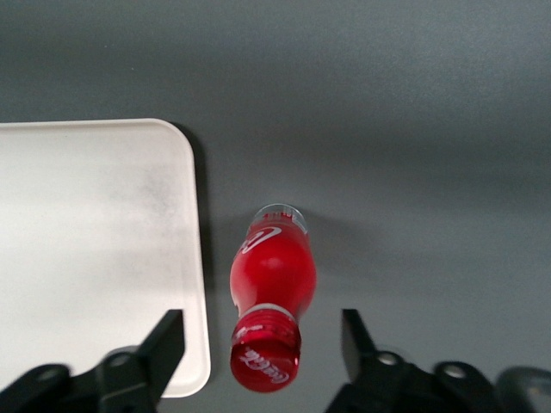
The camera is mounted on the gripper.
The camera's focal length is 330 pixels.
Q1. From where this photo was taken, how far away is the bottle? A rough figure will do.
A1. 16 cm

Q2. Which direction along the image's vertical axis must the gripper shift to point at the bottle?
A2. up

